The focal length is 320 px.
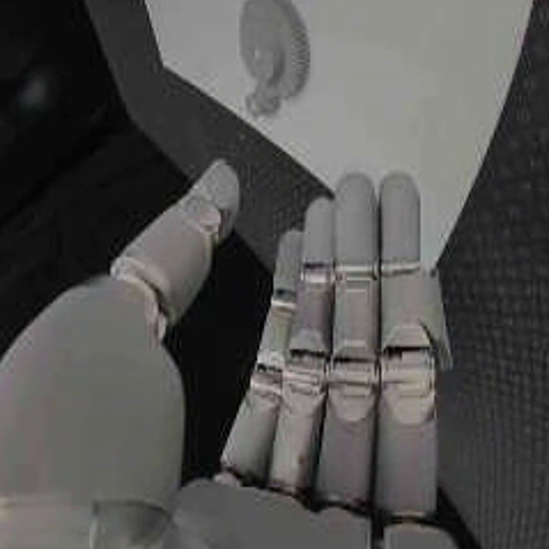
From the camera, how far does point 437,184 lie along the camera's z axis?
5.57 inches

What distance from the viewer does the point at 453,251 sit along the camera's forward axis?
0.160m

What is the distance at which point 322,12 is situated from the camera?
0.139 meters

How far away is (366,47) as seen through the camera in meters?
0.132

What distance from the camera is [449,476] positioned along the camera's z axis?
0.260m

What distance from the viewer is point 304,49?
155mm

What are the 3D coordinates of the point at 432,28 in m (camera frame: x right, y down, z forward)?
(0.065, -0.075, 0.103)

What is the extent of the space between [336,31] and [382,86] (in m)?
0.031

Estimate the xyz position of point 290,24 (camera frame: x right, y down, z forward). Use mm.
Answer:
(13, -103, 147)

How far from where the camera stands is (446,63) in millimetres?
106

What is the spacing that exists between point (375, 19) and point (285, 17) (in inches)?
1.94

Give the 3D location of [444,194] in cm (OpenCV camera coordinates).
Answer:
(8.2, -3.1, 14.1)

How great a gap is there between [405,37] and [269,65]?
0.256 feet

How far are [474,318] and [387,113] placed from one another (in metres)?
0.102

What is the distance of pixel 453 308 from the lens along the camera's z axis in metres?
0.178

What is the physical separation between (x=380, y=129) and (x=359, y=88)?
1.9cm

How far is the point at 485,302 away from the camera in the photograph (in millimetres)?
154
